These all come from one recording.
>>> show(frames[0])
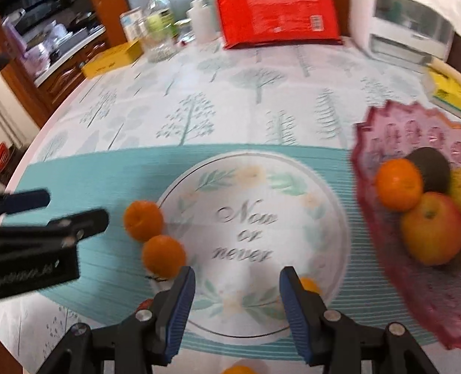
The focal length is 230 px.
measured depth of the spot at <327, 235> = 0.197 m
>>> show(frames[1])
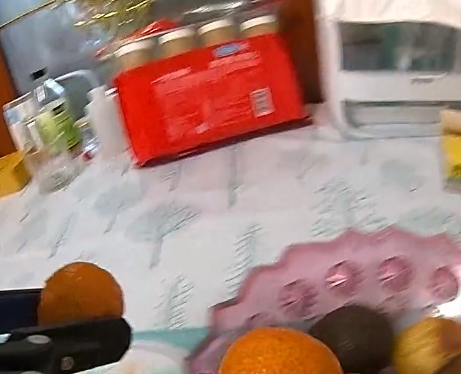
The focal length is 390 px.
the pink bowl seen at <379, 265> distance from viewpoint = 0.296 m
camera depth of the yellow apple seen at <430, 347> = 0.210 m
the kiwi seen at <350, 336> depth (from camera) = 0.235 m
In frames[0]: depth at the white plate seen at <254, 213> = 0.220 m
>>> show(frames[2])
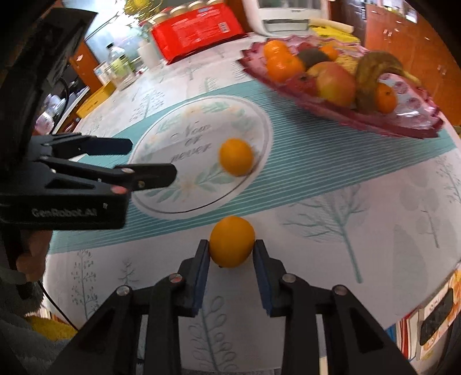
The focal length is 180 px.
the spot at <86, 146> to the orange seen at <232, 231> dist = 0.156 m
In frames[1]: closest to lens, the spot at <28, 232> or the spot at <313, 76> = The spot at <28, 232>
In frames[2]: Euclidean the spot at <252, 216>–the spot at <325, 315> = 0.099 m
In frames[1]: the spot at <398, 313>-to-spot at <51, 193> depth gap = 0.370 m
